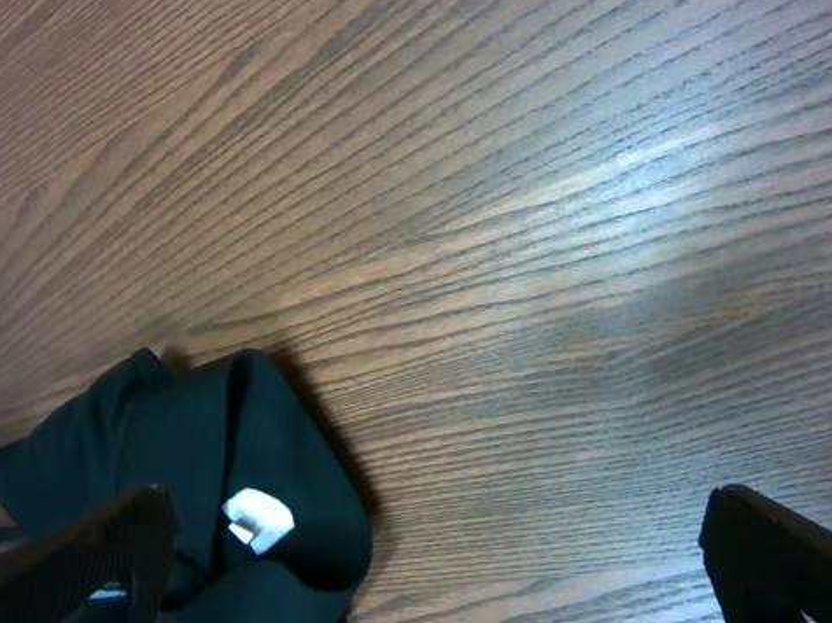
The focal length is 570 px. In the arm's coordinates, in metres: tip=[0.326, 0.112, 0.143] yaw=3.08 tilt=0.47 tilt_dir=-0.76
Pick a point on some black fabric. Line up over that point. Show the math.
Black fabric: pixel (207, 433)
Spot straight below the gripper: (572, 344)
Error right in the picture ≈ -0.167 m
Error up in the picture ≈ -0.051 m
Picture right, in the arm's axes = (cos(yaw), sin(yaw)) = (cos(3.08), sin(3.08)) = (-0.998, 0.062)
Picture up, in the arm's axes = (-sin(yaw), cos(yaw)) = (-0.062, -0.998)
Move = error right × picture right + error up × picture up = -0.167 × (-0.998, 0.062) + (-0.051) × (-0.062, -0.998) = (0.170, 0.041) m
Target = tip + move = (0.326, 0.112) + (0.170, 0.041) = (0.496, 0.153) m
Distance to move = √(0.170² + 0.041²) = 0.175 m
Lined up to begin with (within 0.02 m)? 0.175 ≥ 0.02, so no
